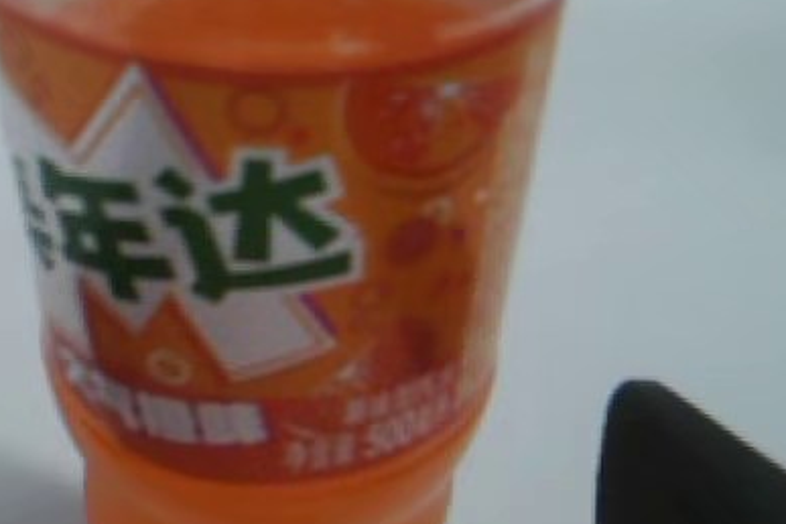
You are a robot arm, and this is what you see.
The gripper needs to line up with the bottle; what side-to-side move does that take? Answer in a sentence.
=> The side offset from the fingertips to the bottle works out to 0.3 inches left.
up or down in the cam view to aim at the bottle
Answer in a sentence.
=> To line up on the bottle, the camera view shows the gripper should go up.
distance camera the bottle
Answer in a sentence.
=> From the viewpoint of this photo, the bottle is 3.4 inches away.
